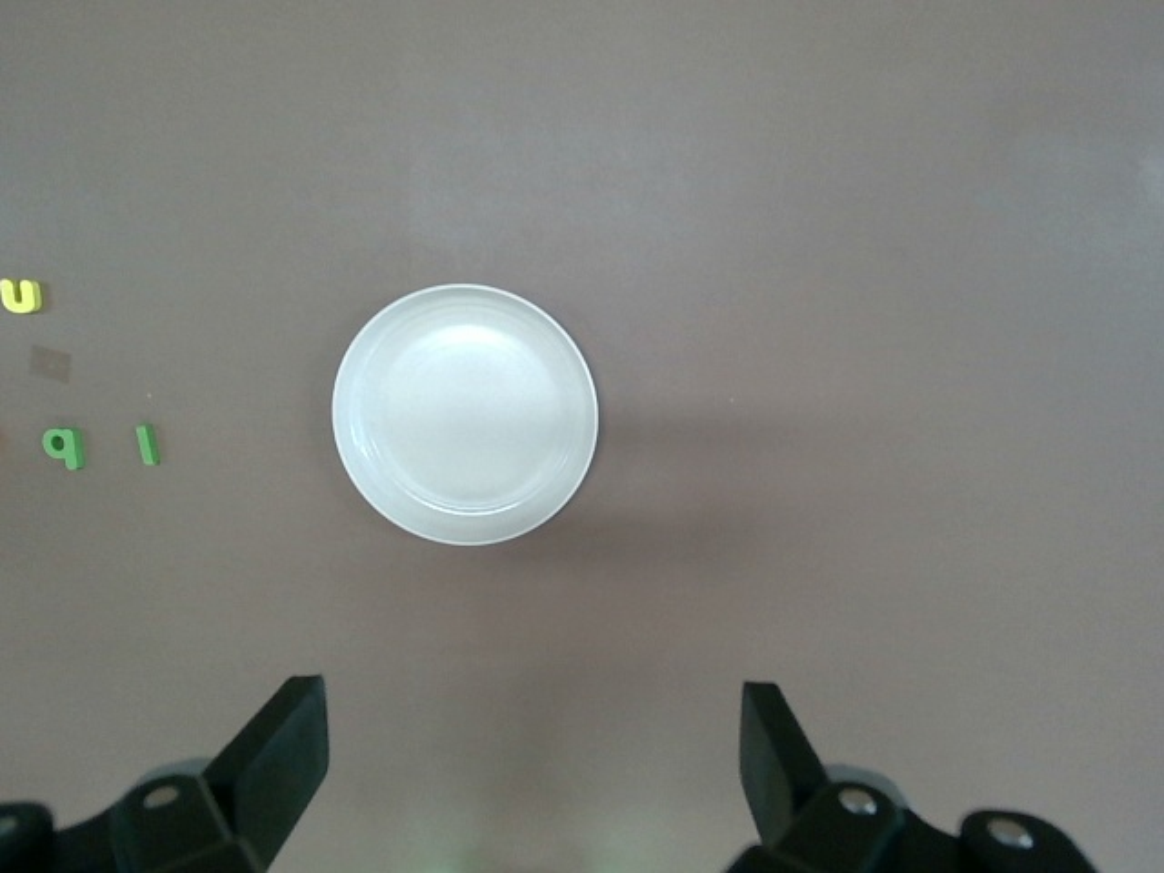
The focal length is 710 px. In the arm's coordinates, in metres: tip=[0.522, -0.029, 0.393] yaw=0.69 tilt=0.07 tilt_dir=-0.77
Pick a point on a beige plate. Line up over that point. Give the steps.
Beige plate: at (464, 411)
Where the gripper would land: (563, 423)
Offset right in the picture ≈ -0.076 m
Offset up in the picture ≈ 0.010 m
Picture right, in the arm's axes = (cos(yaw), sin(yaw)) = (cos(0.69), sin(0.69)) = (0.771, 0.637)
Picture up, in the arm's axes = (-sin(yaw), cos(yaw)) = (-0.637, 0.771)
Move = offset right * picture right + offset up * picture up = -0.076 * (0.771, 0.637) + 0.010 * (-0.637, 0.771) = (-0.065, -0.041) m
New position = tip + move = (0.522, -0.029) + (-0.065, -0.041) = (0.457, -0.070) m
Length of the move = sqrt((-0.065)^2 + (-0.041)^2) = 0.077 m
Lined up before the move (within 0.02 m)? 0.077 >= 0.02, so no
